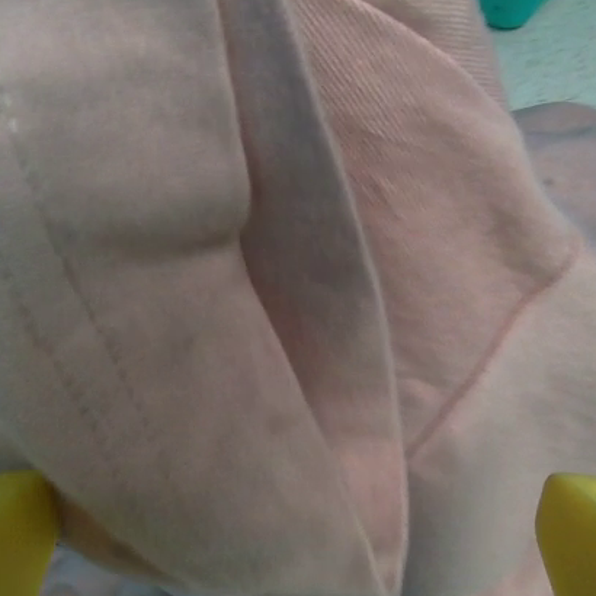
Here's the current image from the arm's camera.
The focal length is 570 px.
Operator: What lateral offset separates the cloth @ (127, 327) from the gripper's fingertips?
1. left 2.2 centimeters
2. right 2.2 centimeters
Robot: 1. left 2.2 centimeters
